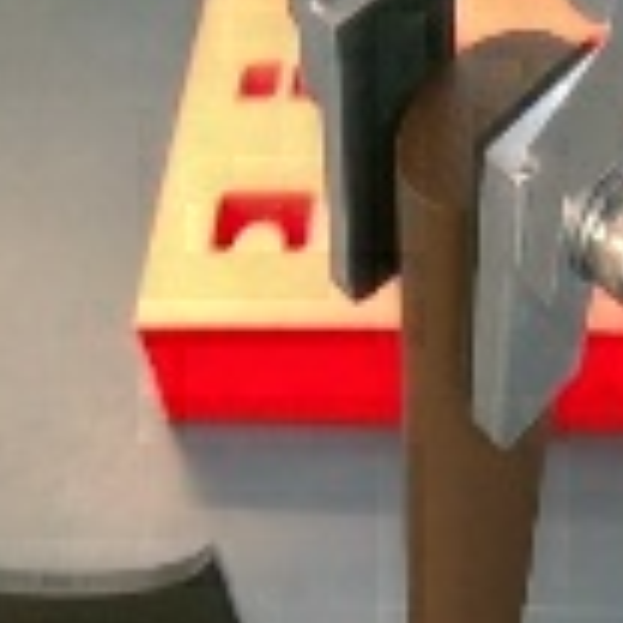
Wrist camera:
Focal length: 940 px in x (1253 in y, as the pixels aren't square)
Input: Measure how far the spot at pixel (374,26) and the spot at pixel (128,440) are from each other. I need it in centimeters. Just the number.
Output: 30.4
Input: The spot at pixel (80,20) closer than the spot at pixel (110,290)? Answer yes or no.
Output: no
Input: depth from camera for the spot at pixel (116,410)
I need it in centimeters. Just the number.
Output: 42.8
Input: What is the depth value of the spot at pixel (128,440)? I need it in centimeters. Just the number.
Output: 41.9
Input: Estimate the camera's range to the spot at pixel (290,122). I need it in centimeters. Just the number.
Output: 43.1
